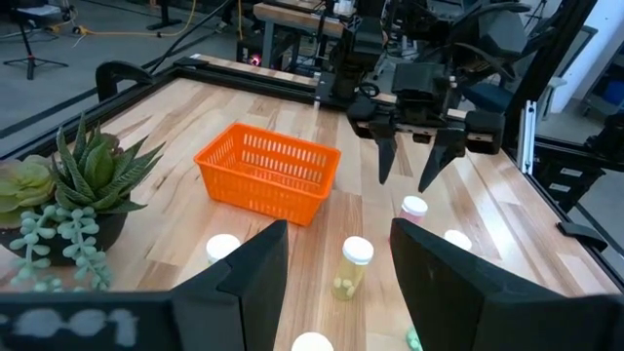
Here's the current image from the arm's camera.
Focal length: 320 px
Relative to the gripper, where exactly is the white cap near 358,250: left/right, above/below, ahead/behind, in meters?
0.027 meters right, 0.095 meters down, 0.137 meters forward
Is the potted succulent near 65,204 positioned to the left or right of the gripper in this frame?
Left
Compute the distance along the gripper's forward axis from the finger tips to the plant near 26,184. [meters]
Approximately 0.125 meters
Looking at this photo, what's the depth of the potted succulent near 65,204, in meters?
Approximately 0.233 meters
Horizontal alignment with the orange basket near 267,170 requires moving which way, left or right?
Left
In this picture, how far from the camera is the orange basket, in meters?
Approximately 0.445 meters
Measure the sideways offset of the plant near 26,184 from the jaws. [meters]
0.230 meters left
